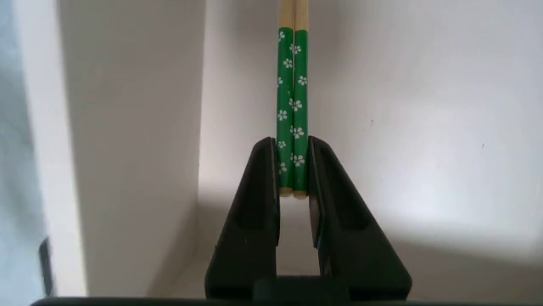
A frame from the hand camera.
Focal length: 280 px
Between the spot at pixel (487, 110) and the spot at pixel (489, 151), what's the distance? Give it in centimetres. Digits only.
3.5

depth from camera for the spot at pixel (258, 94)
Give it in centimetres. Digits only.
23.5

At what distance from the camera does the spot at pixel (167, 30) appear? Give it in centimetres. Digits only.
17.7

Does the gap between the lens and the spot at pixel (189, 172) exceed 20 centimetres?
yes

